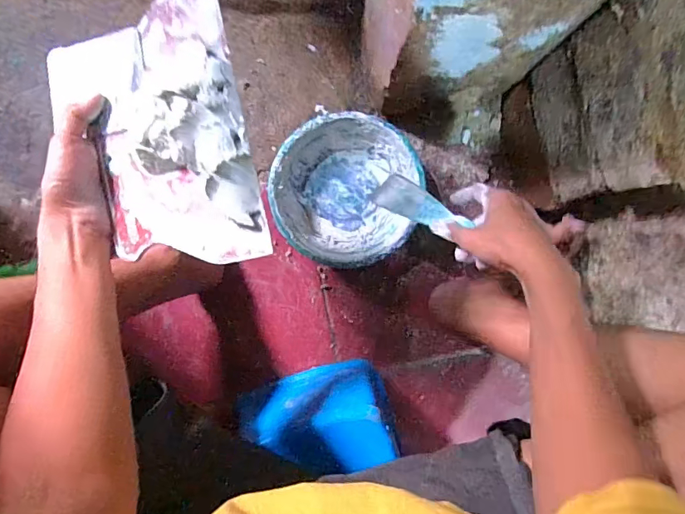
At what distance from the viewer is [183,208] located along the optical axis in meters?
0.383

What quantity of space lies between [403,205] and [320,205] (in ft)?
0.626

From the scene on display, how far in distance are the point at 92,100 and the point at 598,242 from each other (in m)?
0.592

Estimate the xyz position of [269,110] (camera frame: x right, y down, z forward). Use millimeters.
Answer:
(-108, -214, 680)

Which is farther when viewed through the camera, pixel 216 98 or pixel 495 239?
pixel 495 239

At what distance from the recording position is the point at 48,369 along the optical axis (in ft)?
1.052

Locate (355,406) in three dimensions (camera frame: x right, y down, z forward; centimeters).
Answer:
(1.5, 17.2, 53.9)

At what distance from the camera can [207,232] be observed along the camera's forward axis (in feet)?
1.243

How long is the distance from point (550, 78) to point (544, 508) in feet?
1.474

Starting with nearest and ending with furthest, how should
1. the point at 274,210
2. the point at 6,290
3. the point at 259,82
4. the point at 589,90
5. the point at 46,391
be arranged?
the point at 46,391, the point at 6,290, the point at 589,90, the point at 274,210, the point at 259,82

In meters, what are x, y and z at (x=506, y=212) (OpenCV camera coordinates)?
(0.143, -0.039, 0.414)

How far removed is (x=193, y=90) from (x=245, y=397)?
468 millimetres

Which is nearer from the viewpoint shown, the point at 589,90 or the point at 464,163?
the point at 589,90

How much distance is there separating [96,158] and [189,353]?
1.174 ft

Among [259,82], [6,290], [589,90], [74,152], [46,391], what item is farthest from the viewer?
[259,82]

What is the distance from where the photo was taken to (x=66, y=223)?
376 mm

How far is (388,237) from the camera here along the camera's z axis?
63.7cm

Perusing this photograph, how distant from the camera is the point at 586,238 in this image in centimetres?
62.9

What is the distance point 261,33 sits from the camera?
68.7 centimetres

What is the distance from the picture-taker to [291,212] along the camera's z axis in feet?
2.145

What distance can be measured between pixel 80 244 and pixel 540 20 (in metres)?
0.464

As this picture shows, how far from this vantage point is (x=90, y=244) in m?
0.379

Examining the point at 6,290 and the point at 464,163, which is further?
the point at 464,163
